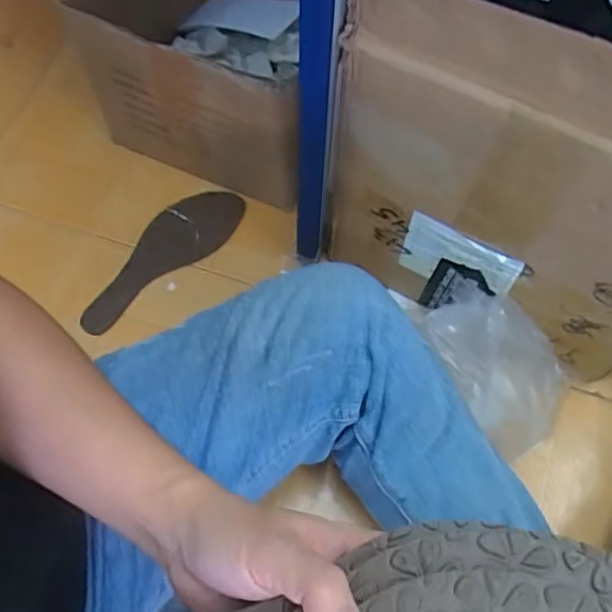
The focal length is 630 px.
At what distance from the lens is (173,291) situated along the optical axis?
70.8 centimetres

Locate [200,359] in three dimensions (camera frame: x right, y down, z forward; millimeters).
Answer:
(-82, 42, 493)

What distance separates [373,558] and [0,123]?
786mm

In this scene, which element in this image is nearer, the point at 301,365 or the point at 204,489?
the point at 204,489

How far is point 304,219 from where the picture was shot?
0.695m

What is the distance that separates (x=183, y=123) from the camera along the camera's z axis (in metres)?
0.678

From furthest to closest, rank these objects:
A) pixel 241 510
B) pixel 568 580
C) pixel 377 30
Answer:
pixel 377 30 > pixel 241 510 > pixel 568 580

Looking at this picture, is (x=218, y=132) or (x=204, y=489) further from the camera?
(x=218, y=132)

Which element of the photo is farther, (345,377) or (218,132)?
(218,132)

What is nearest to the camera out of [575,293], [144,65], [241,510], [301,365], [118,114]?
[241,510]

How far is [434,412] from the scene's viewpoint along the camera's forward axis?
0.516 meters

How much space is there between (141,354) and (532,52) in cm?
34.5

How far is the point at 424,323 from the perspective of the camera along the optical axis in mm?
559

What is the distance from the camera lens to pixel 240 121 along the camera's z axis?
2.095 feet

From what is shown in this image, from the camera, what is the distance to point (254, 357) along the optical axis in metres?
0.476

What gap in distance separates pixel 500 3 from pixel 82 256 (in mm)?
532

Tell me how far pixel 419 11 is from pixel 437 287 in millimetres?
299

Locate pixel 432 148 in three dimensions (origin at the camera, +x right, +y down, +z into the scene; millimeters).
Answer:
(96, -119, 479)

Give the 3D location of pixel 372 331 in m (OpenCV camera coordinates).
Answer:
(0.052, 0.020, 0.494)

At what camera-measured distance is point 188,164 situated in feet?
2.447

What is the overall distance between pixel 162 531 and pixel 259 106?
0.419 m

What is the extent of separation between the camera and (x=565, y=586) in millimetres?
252

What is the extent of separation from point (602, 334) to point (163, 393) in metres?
0.386
